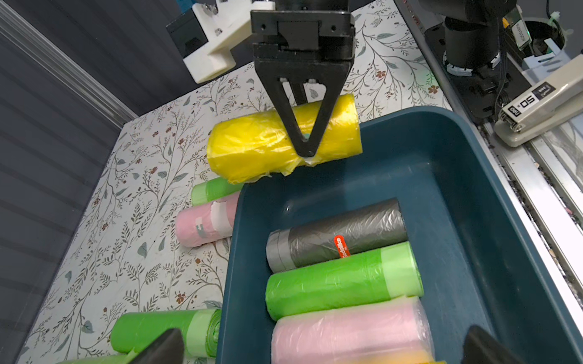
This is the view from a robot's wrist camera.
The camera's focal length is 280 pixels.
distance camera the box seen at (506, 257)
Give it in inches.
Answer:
Around 7.9 in
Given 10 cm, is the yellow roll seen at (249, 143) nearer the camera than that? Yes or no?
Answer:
No
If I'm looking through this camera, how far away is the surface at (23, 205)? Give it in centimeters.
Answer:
Around 57.4 cm
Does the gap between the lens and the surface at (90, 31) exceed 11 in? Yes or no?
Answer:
Yes
